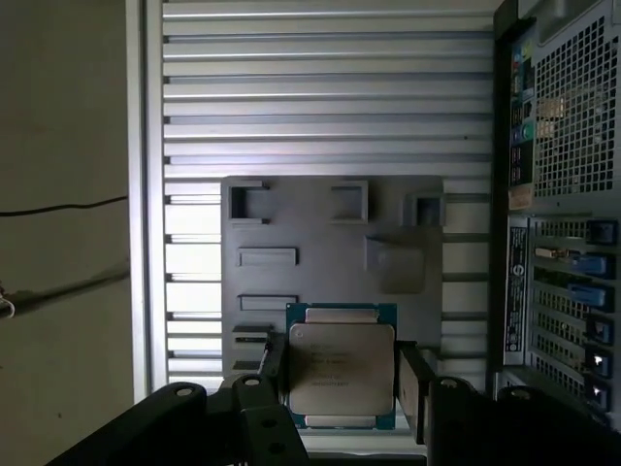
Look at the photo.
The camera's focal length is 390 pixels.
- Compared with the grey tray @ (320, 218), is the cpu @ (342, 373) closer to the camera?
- Yes.
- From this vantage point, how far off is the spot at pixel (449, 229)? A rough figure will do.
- 38 centimeters.
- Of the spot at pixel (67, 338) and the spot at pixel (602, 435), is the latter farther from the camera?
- No.
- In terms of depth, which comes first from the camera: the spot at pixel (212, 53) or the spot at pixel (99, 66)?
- The spot at pixel (212, 53).
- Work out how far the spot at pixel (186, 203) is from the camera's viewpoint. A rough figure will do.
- 39 centimeters.
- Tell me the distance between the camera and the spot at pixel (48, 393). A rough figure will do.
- 128 centimeters.
